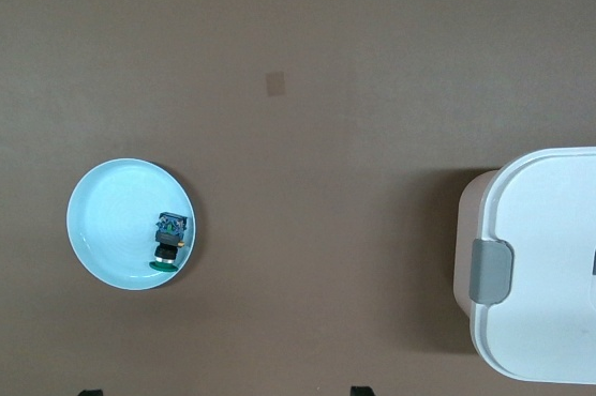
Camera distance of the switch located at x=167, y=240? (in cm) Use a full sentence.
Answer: From the viewpoint of this photo, the switch located at x=167, y=240 is 56.0 cm away.
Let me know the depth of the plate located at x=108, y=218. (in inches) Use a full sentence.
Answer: Measured from the camera, the plate located at x=108, y=218 is 23.5 in away.
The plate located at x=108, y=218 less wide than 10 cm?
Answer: nope
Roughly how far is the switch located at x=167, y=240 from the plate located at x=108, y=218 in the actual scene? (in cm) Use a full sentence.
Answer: The distance separating the switch located at x=167, y=240 and the plate located at x=108, y=218 is roughly 10.4 cm.
